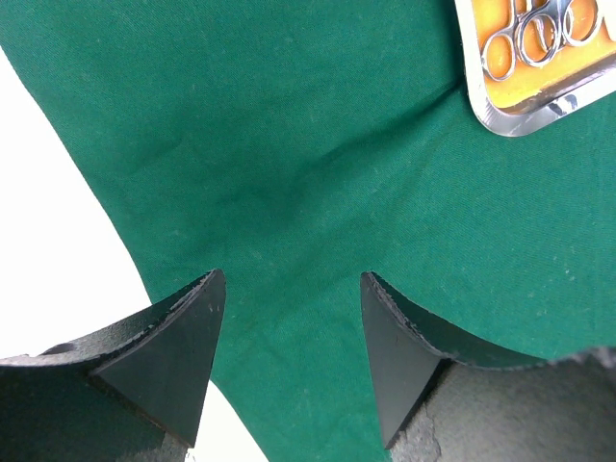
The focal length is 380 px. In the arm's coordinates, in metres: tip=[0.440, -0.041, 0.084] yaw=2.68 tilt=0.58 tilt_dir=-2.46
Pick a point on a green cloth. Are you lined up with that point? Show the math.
Green cloth: pixel (295, 146)
Going straight down, the gripper lands at: (272, 234)
Error right in the image ≈ 0.016 m
Error up in the image ≈ 0.042 m
Image right, in the arm's axes = (cos(yaw), sin(yaw)) = (cos(2.68), sin(2.68)) = (-0.895, 0.445)
Image up, in the arm's axes = (-sin(yaw), cos(yaw)) = (-0.445, -0.895)
Move = error right * image right + error up * image up = 0.016 * (-0.895, 0.445) + 0.042 * (-0.445, -0.895) = (-0.033, -0.030) m
Target = tip + move = (0.440, -0.041) + (-0.033, -0.030) = (0.407, -0.071) m
Distance to move = sqrt((-0.033)^2 + (-0.030)^2) = 0.045 m
Lined up (within 0.02 m)? 0.045 >= 0.02, so no
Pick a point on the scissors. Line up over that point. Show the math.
Scissors: pixel (512, 29)
Going straight down, the gripper lands at: (272, 234)
Error right in the image ≈ 0.130 m
Error up in the image ≈ 0.100 m
Image right, in the arm's axes = (cos(yaw), sin(yaw)) = (cos(2.68), sin(2.68)) = (-0.895, 0.445)
Image up, in the arm's axes = (-sin(yaw), cos(yaw)) = (-0.445, -0.895)
Move = error right * image right + error up * image up = 0.130 * (-0.895, 0.445) + 0.100 * (-0.445, -0.895) = (-0.161, -0.032) m
Target = tip + move = (0.440, -0.041) + (-0.161, -0.032) = (0.279, -0.073) m
Distance to move = sqrt((-0.161)^2 + (-0.032)^2) = 0.164 m
Lined up to begin with (within 0.02 m)? 0.164 >= 0.02, so no
